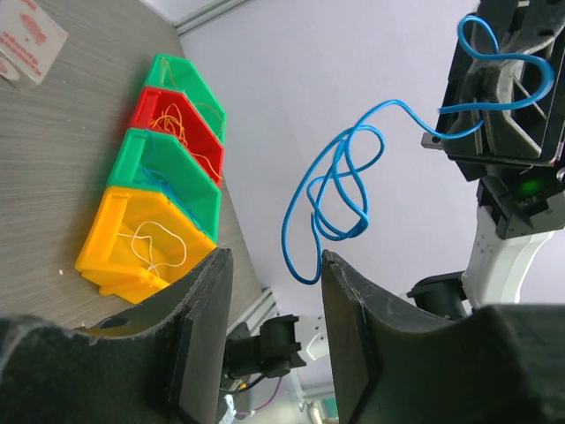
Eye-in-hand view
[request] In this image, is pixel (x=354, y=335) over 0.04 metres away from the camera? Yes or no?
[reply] Yes
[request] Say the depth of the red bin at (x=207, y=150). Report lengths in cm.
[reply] 68.6 centimetres
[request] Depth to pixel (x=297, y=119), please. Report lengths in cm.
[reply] 85.8 centimetres
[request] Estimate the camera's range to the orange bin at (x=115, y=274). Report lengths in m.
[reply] 0.372 metres
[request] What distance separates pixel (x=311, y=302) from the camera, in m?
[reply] 0.910 metres
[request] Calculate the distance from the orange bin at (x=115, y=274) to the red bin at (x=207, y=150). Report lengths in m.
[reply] 0.369 metres
